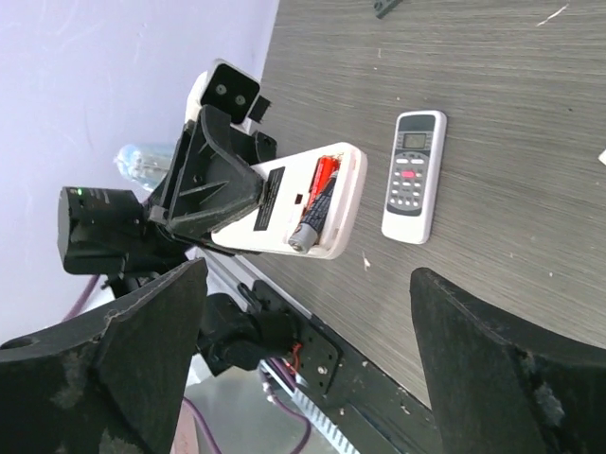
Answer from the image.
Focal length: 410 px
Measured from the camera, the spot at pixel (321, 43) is 555 mm away.
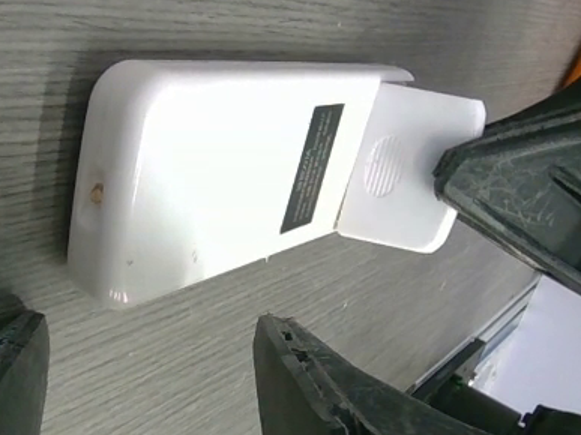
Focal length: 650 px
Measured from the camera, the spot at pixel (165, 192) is 134 mm away.
